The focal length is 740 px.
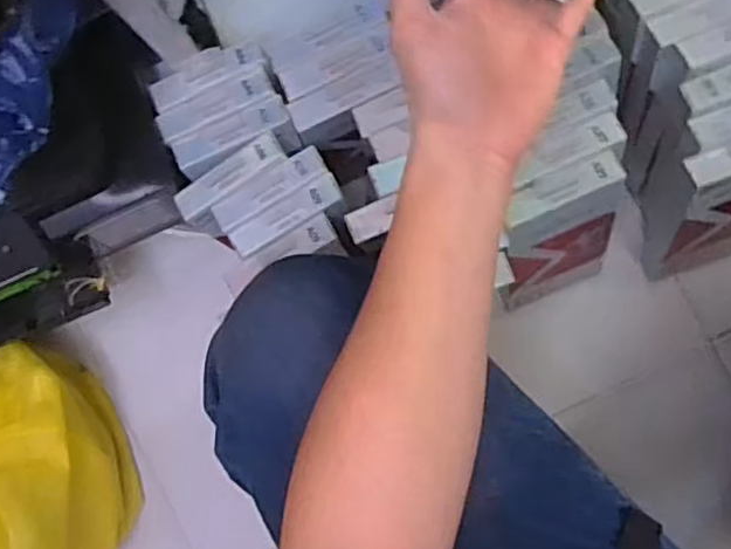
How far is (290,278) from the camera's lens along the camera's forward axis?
49.1 cm

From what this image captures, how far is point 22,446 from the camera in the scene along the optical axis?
666 mm

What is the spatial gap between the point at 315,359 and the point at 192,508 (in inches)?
19.63

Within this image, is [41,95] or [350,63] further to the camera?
[350,63]

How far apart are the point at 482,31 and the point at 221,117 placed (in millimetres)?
267

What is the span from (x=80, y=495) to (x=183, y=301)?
0.248m

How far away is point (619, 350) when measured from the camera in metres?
0.808

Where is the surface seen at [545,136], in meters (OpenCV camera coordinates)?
(0.142, -0.109, 0.628)

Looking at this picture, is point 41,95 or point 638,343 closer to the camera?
point 41,95

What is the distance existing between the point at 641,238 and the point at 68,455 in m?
0.626

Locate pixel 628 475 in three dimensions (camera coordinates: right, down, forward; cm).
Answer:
(24.8, 19.4, 72.5)

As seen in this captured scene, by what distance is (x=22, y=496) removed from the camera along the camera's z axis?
65.4 cm

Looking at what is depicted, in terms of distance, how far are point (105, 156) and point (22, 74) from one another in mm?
172

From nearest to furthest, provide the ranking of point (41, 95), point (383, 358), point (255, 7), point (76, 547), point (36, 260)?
point (383, 358)
point (41, 95)
point (36, 260)
point (76, 547)
point (255, 7)

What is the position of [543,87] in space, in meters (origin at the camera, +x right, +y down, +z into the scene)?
(0.100, -0.106, 0.451)

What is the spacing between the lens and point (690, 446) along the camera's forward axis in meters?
0.753

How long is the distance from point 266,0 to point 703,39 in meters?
0.411

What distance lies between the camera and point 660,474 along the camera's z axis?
0.733 meters

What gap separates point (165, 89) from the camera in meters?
0.639

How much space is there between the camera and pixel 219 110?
63.6 centimetres

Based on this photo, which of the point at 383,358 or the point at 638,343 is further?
the point at 638,343

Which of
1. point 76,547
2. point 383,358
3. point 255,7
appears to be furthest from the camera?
point 255,7

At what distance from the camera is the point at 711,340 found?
2.683 feet
